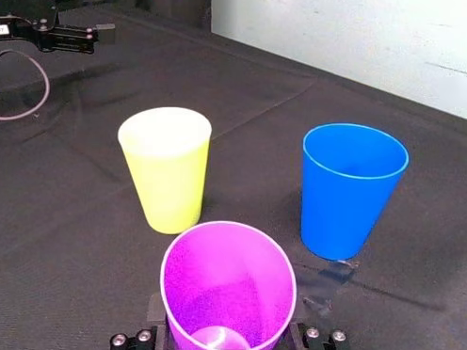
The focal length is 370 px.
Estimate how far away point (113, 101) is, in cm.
46.7
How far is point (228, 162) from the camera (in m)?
0.36
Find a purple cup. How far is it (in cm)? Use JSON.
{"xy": [228, 281], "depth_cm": 18.9}
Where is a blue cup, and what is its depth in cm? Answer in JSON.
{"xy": [355, 164], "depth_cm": 26.9}
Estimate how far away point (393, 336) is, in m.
0.22
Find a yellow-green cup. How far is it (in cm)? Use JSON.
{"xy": [165, 140], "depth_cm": 28.8}
